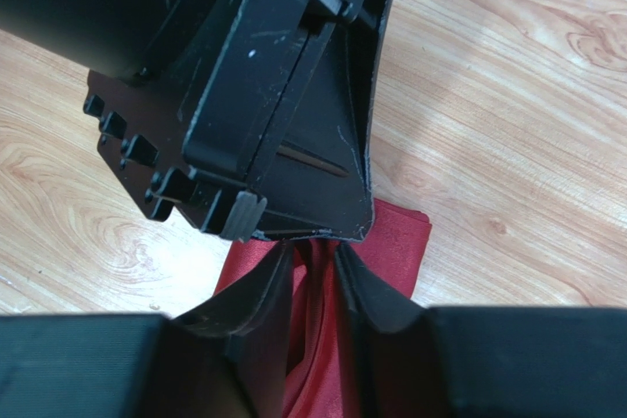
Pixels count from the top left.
How far do the fingertips need to slide left or right to match up with the cloth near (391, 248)?
(A) left by 3.8cm (B) right by 3.8cm
B
would 4cm of forward travel leave the gripper short of the cloth
(A) No (B) Yes
A
